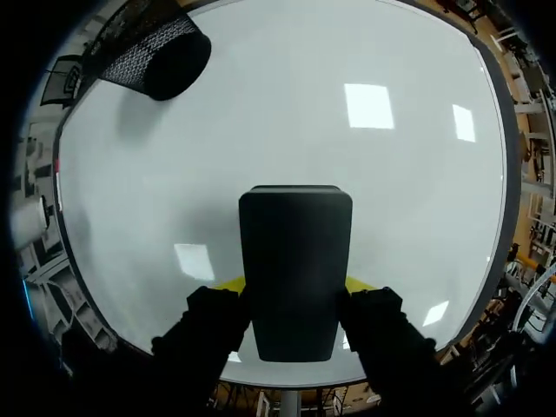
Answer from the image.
The eraser seen at (296, 269) — depth? -> 7.5 cm
The point at (187, 180) — depth? -> 13.9 cm
The point at (139, 141) — depth? -> 13.1 cm
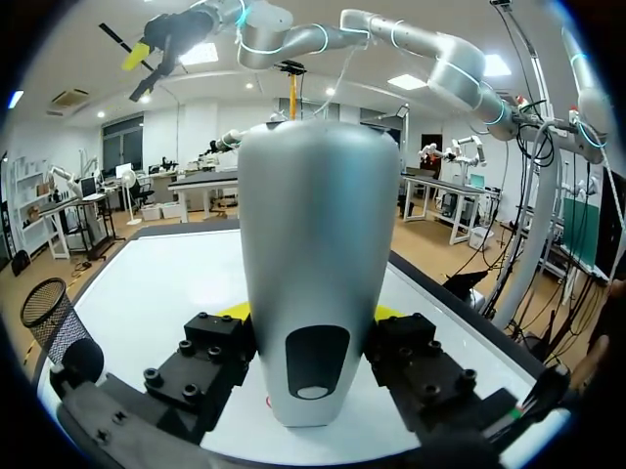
The probe seen at (318, 283) — depth? -> 6.5 cm
The point at (291, 315) — depth? -> 6.9 cm
The point at (282, 253) — depth? -> 6.3 cm
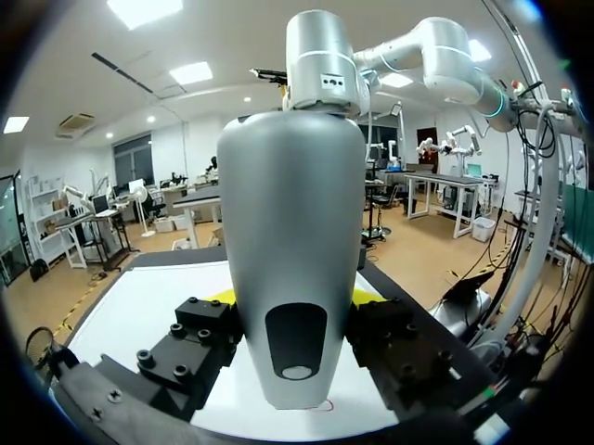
The probe seen at (292, 233) — depth? -> 6.3 cm
The point at (251, 220) — depth? -> 6.4 cm
The point at (169, 276) — depth? -> 37.9 cm
